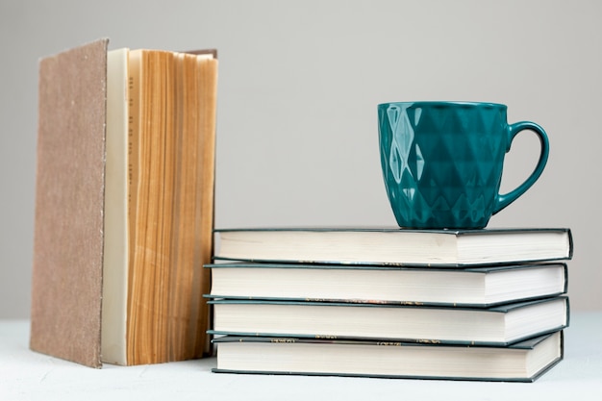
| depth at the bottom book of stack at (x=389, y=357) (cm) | 94.5 |
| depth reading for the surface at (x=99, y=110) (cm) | 100.3 |
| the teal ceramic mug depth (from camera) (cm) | 96.5 |
